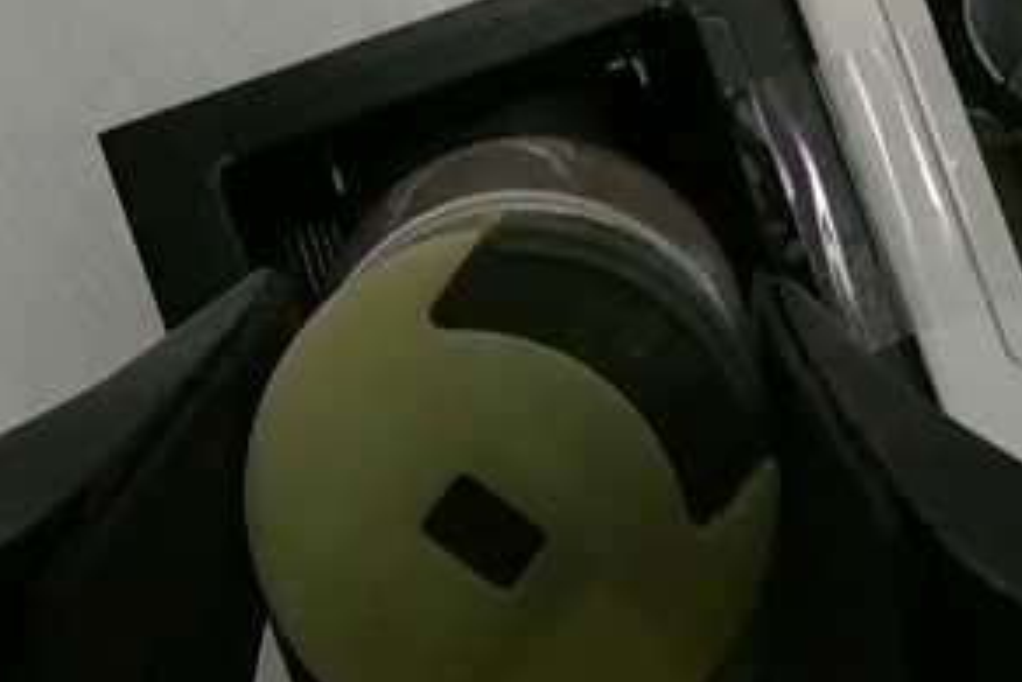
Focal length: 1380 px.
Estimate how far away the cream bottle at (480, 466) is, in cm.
11.5
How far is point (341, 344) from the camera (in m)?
0.115
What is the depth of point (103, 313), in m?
0.337
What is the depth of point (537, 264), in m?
0.117
